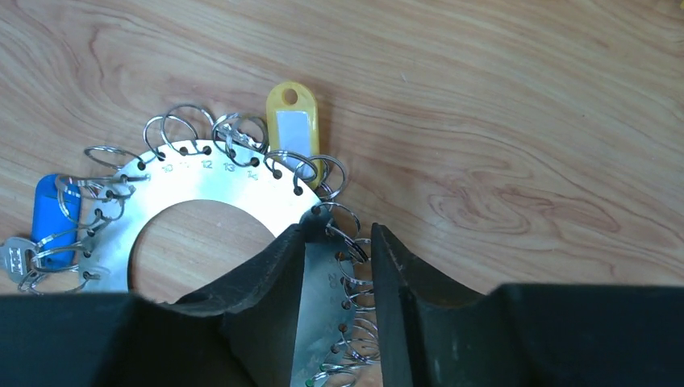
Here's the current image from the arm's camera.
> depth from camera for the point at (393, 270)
about 3.7 in
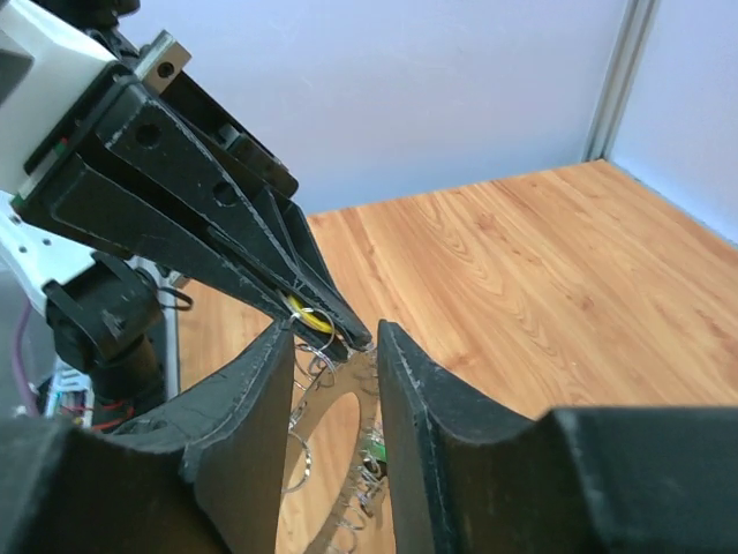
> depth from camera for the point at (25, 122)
about 5.6 in
